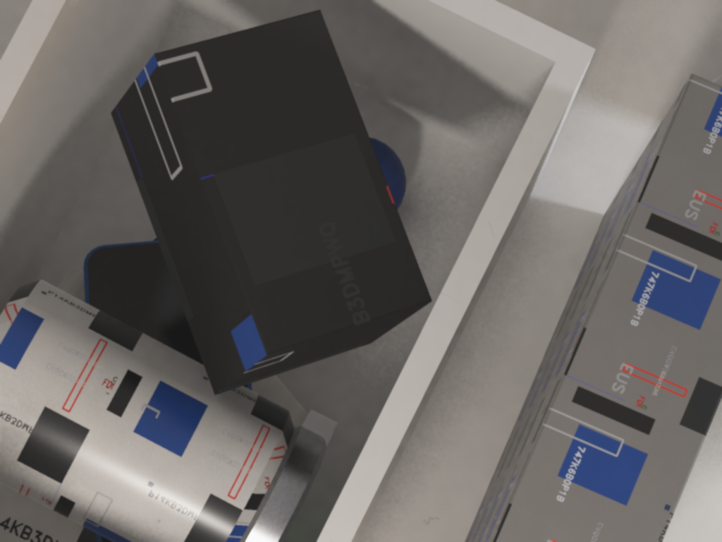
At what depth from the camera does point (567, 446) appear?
81.9 cm

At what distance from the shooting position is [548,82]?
35.80 inches

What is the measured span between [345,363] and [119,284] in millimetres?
120

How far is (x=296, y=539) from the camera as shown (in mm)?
1099

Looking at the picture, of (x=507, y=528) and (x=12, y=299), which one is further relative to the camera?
(x=12, y=299)

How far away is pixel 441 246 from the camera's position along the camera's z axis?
3.673ft

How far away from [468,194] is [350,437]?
0.126 m

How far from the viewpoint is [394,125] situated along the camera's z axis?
3.701 ft

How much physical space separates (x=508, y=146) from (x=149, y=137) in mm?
214

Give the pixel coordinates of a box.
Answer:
[268, 200]

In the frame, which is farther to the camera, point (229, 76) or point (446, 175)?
point (446, 175)

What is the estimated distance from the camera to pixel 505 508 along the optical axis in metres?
0.825

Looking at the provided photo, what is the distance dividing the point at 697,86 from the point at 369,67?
258 mm

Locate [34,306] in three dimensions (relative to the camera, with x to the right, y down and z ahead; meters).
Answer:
(-0.128, 0.014, 0.941)

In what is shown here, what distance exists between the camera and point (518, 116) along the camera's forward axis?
1.022 metres

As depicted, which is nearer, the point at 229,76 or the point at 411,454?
the point at 229,76

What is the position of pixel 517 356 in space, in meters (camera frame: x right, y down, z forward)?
(0.073, 0.040, 1.115)

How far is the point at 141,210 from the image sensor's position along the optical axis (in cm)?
112.1
